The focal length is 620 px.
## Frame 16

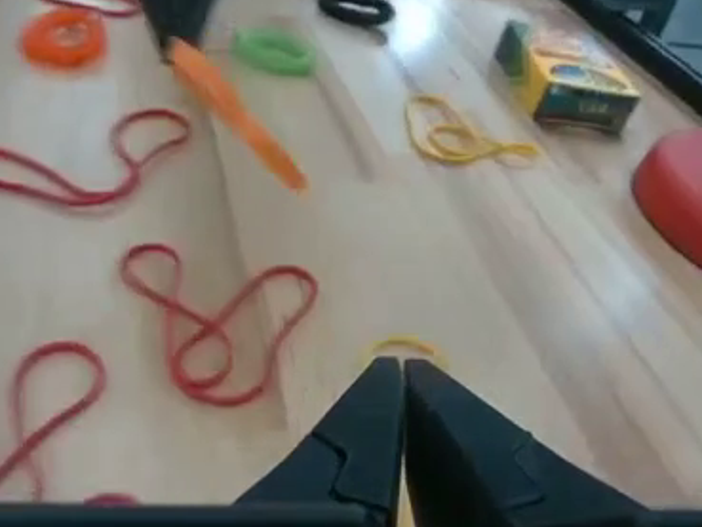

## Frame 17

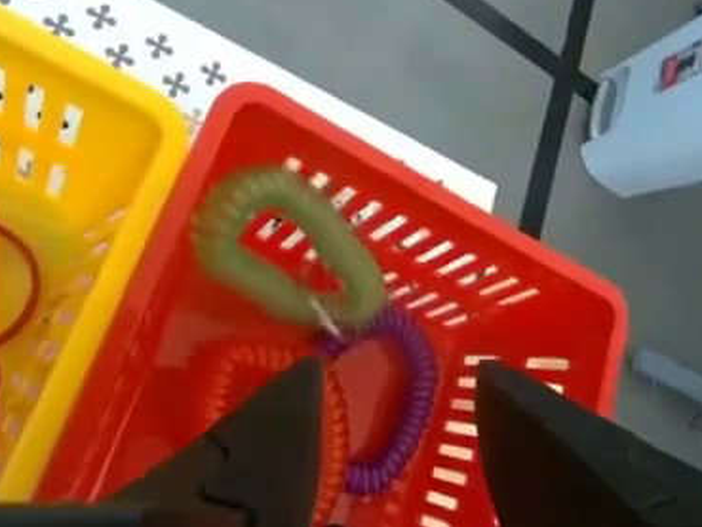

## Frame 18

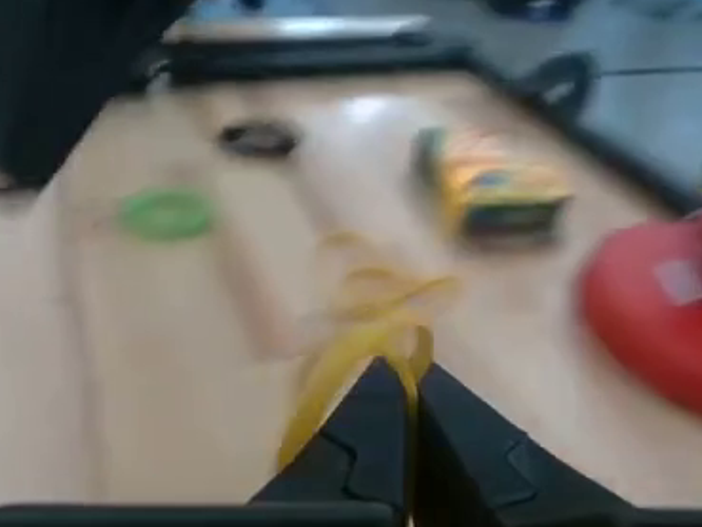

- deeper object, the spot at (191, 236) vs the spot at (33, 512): the spot at (191, 236)
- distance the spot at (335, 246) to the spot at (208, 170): 11.8 cm
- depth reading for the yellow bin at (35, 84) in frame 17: 11.1 cm
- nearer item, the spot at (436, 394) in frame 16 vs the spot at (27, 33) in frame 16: the spot at (436, 394) in frame 16
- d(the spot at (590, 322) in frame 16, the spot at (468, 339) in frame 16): 6.4 cm
